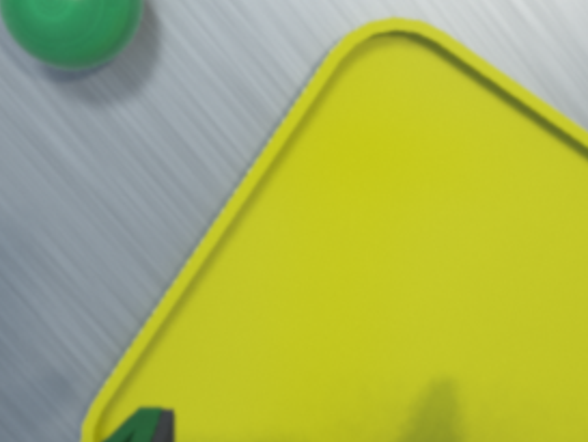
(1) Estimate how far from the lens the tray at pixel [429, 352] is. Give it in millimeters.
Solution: 289 mm.
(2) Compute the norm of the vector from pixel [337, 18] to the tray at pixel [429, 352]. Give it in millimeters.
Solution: 110 mm.
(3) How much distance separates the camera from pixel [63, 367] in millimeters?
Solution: 298 mm.
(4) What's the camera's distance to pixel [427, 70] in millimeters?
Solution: 268 mm.
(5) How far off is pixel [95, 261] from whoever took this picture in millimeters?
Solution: 289 mm.
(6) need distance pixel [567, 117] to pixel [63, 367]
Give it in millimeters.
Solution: 179 mm.
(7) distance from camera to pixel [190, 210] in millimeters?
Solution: 284 mm.
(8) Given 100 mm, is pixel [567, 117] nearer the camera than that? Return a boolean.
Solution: False
